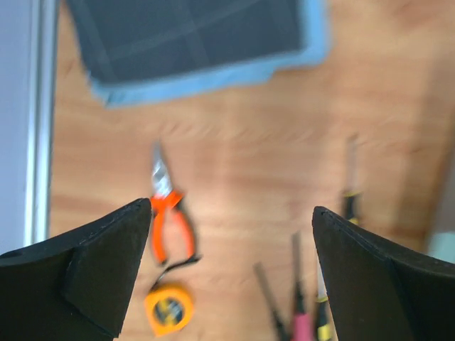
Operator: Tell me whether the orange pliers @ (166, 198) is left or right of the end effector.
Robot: left
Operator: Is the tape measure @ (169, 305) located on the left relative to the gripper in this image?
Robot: yes
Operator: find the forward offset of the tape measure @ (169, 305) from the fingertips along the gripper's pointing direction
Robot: 0.6in
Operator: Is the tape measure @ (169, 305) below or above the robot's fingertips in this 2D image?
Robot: below
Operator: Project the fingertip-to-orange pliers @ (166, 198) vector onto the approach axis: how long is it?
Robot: 4.6in
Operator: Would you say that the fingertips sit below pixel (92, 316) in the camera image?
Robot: no
